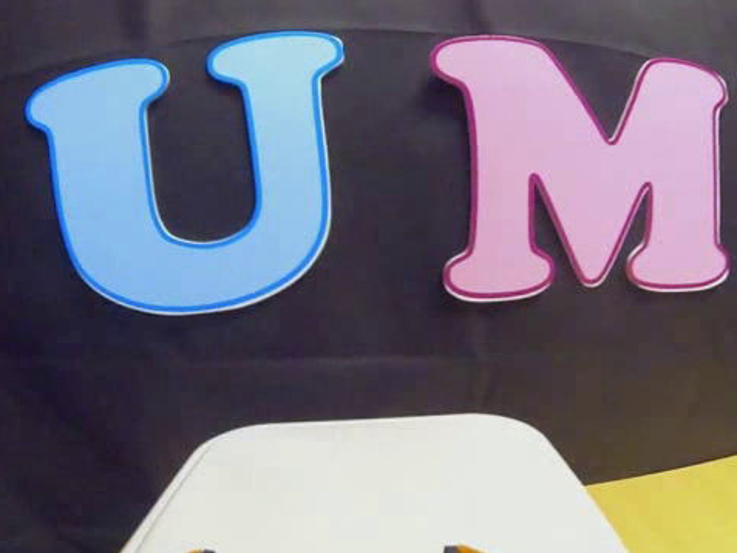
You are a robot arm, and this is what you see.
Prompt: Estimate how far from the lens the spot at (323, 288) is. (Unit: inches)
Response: 19.7 inches

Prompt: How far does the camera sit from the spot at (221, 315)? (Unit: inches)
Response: 19.6 inches

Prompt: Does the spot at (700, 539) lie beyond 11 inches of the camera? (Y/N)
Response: Y

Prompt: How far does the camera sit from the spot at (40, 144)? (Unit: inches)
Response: 17.1 inches

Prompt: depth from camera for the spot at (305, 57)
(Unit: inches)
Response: 17.4 inches

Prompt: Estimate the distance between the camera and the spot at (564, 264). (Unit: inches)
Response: 19.9 inches

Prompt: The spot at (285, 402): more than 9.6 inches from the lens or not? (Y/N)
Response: Y

